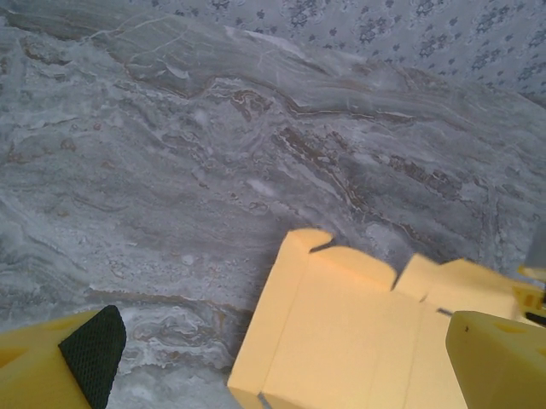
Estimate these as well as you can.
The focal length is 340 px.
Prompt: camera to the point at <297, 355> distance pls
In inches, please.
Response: About 12.2 inches

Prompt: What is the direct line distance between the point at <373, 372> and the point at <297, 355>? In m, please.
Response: About 0.082 metres

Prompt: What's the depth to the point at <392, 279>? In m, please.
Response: About 0.360 metres

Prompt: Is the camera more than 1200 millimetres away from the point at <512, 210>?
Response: No

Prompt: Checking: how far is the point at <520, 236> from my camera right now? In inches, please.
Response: About 18.9 inches

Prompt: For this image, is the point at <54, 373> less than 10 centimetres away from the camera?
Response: Yes

